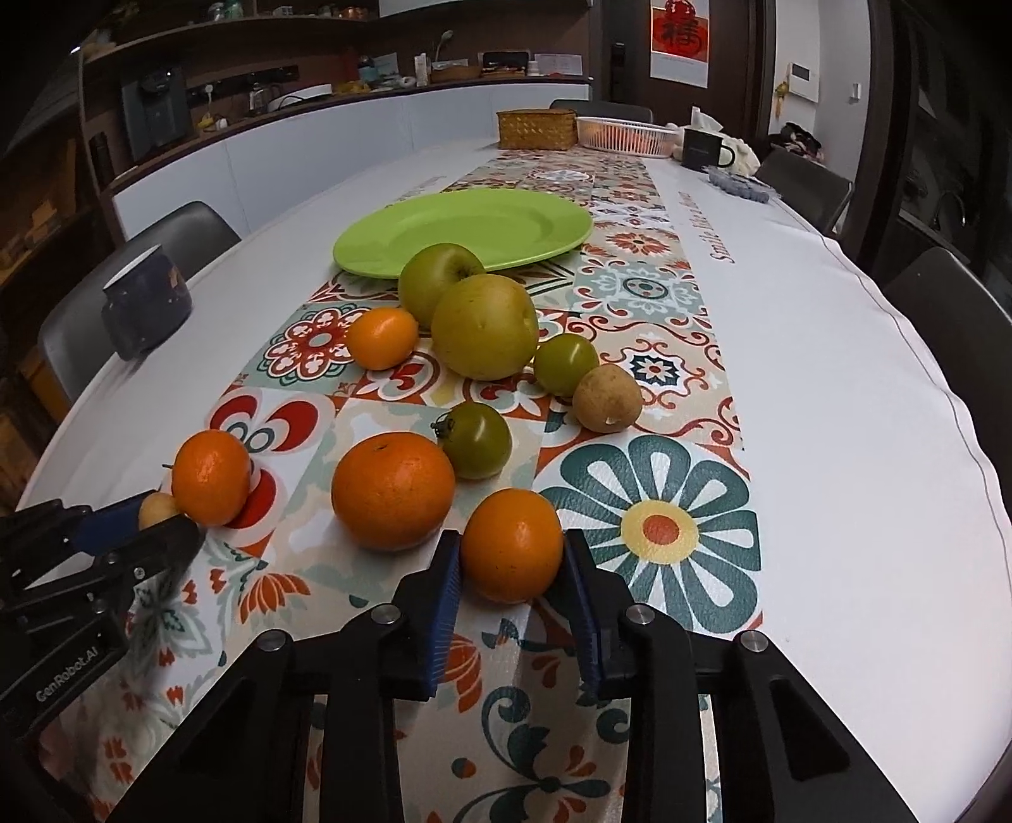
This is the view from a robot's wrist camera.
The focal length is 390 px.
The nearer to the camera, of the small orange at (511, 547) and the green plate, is the small orange.
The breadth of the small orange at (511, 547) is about 1.1 in.
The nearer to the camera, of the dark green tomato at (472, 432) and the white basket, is the dark green tomato.
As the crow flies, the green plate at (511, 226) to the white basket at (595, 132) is 26.4 in.
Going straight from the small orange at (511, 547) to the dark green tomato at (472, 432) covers 1.9 in.
